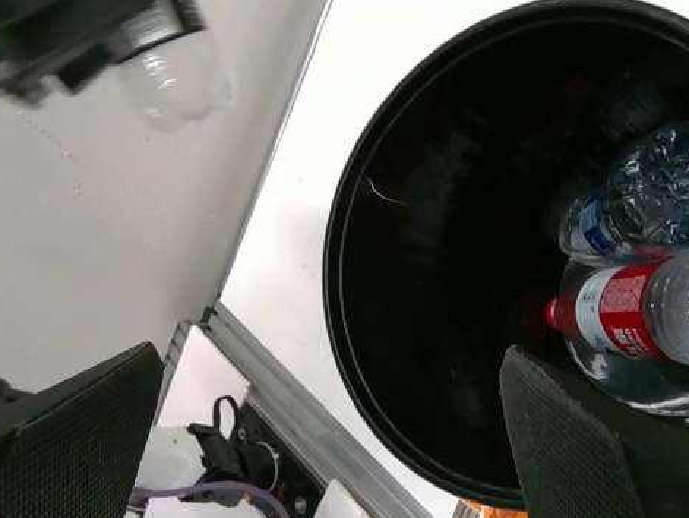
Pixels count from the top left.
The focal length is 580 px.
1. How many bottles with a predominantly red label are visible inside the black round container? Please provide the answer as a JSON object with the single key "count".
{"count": 1}
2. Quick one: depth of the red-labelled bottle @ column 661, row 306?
30.4 cm
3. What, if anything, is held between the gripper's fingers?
Nothing.
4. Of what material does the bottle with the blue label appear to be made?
It appears to be made of clear plastic.
